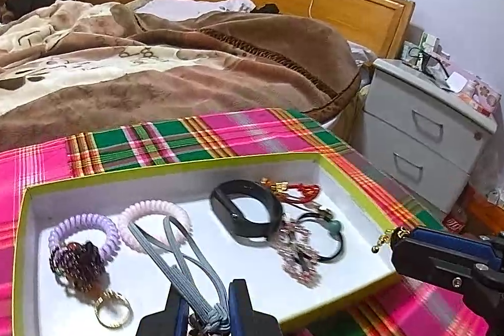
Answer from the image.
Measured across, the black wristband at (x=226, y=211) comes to 2.3 inches.
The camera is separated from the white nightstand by 28.3 inches.
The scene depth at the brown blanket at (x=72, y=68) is 26.2 inches.
